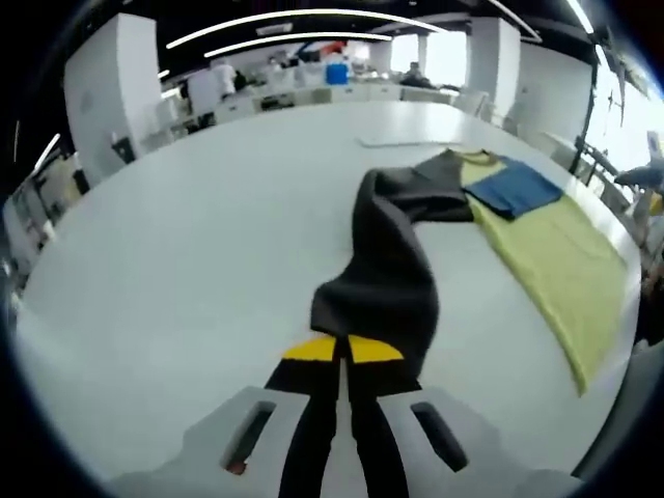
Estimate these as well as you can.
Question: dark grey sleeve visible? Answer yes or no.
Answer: Yes

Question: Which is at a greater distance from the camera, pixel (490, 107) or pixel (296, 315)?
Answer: Pixel (490, 107)

